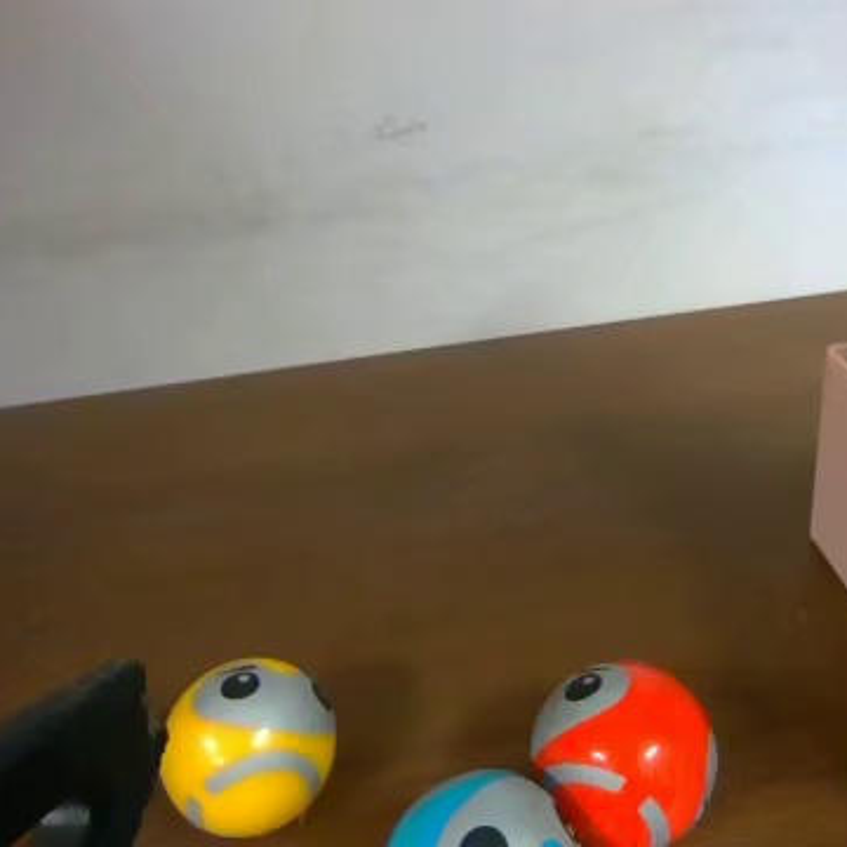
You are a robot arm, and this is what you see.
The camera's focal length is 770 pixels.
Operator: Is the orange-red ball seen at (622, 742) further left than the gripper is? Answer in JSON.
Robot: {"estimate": false}
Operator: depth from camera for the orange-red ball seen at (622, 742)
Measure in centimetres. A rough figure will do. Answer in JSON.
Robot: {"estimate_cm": 22}
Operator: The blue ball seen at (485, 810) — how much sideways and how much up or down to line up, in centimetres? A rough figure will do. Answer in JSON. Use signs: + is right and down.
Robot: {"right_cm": -1, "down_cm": 11}
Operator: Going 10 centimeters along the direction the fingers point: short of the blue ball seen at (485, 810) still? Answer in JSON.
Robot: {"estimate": false}
